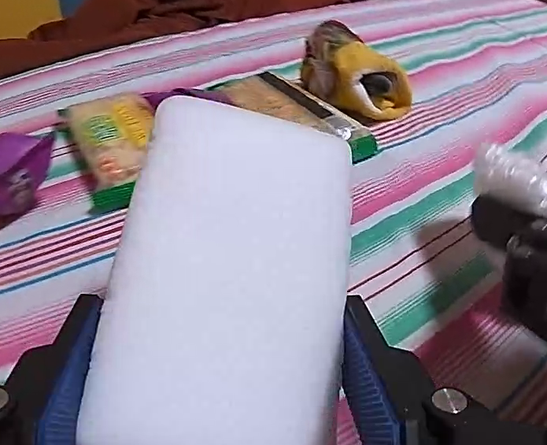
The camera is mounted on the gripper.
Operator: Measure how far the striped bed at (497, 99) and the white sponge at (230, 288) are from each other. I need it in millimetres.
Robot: 315
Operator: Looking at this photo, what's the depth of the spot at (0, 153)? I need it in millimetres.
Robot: 194
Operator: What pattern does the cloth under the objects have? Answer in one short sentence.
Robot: The cloth has a pattern of stripes.
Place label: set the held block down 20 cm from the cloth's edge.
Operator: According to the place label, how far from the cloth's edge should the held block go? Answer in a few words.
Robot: 20 cm from the edge
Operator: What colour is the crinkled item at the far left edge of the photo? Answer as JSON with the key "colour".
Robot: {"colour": "purple"}
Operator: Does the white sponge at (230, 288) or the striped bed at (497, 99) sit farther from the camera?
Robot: striped bed
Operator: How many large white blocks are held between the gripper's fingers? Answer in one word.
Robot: One
